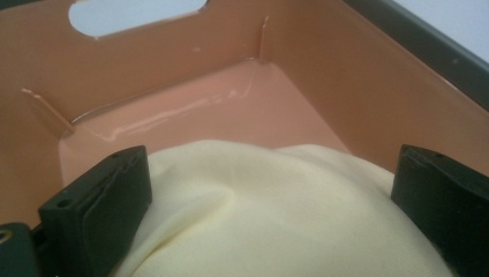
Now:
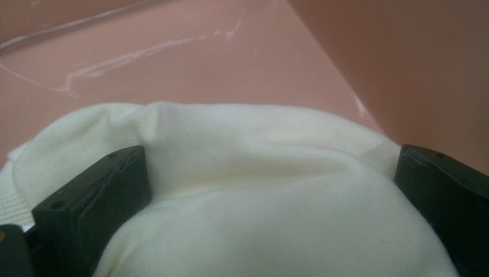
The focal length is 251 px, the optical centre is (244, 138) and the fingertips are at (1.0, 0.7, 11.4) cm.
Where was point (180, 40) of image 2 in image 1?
[204, 103]
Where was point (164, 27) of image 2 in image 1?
[192, 94]
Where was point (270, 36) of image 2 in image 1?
[272, 98]
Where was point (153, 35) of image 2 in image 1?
[185, 100]
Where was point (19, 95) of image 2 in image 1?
[90, 146]
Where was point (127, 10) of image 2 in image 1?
[166, 84]
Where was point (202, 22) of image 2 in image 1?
[220, 89]
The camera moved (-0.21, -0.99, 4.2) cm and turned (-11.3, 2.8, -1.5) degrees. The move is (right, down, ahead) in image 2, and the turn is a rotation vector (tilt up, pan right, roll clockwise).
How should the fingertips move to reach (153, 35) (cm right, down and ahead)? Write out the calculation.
Match in image 1: (185, 100)
Lens distortion: small
Without the rotation = (185, 100) rotated by (11.3, -2.8, 1.5) degrees = (170, 44)
Disparity in x = 170 - 153 = 17 px
Pixels from centre = 170 - 244 = -74 px
Depth = (focal length * move right - pixels from centre * move ahead) / disparity = (251 * (-0.21) - (-74) * 4.2) / 17 = (-52.71 - (-310.8)) / 17 = 258.09 / 17 = 15.2 cm
Right of the camera = (x - centre x) * depth / focal length = (153 - 244) * 15.2 / 251 = -5.5 cm
Down from the camera = (y - centre y) * depth / focal length = (35 - 138) * 15.2 / 251 = -6.2 cm
From the fingertips = (right, down, depth) - fingertips = (-5.5, -6.2, 15.2) - (1.0, 0.7, 11.4) = (-6.5, -6.9, 3.8) cm
Between the fingers? no
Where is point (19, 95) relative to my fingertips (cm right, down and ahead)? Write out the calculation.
Match in image 1: (90, 146)
Lens distortion: small
Without the rotation = (90, 146) rotated by (11.3, -2.8, 1.5) degrees = (71, 91)
Disparity in x = 71 - 19 = 52 px
Pixels from centre = 71 - 244 = -173 px
Depth = (focal length * move right - pixels from centre * move ahead) / disparity = (251 * (-0.21) - (-173) * 4.2) / 52 = (-52.71 - (-726.6)) / 52 = 673.89 / 52 = 13.0 cm
Right of the camera ≈ -11.8 cm
Down from the camera ≈ -2.3 cm
From the fingertips = (right, down, depth) - fingertips = (-11.8, -2.3, 13.0) - (1.0, 0.7, 11.4) = (-12.8, -3.0, 1.6) cm
Between the fingers? no
